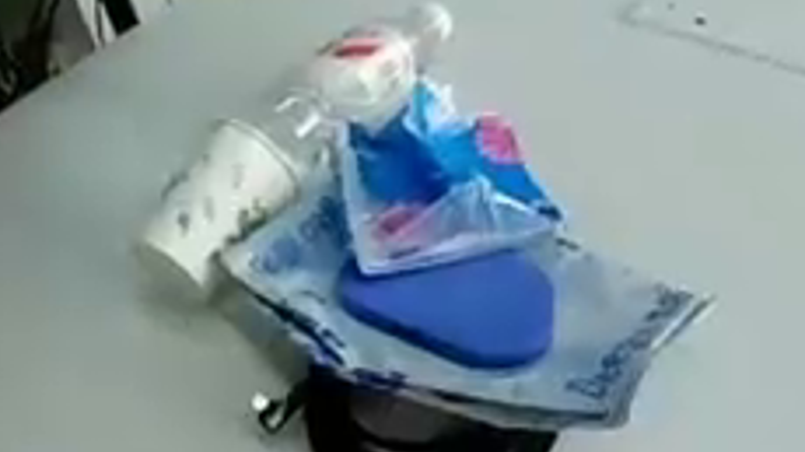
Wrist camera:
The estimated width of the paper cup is 4.6cm.
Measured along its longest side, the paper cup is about 8.9cm.
